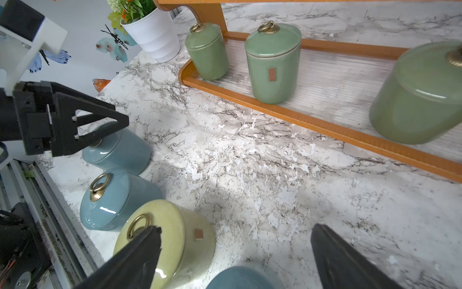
Before I do anything, I need to know how wide the sage green canister at x=273, y=44 is. Use inches. No need to be exact.
=> I'd say 3 in.
I'd like the distance from the camera to the sage green canister at x=273, y=44. Use inches. No need to be exact.
=> Maybe 8 in.
Give the depth of the pale yellow-green canister at x=188, y=235 relative to the camera. Use inches. No need to be exact.
=> I'd say 6 in.
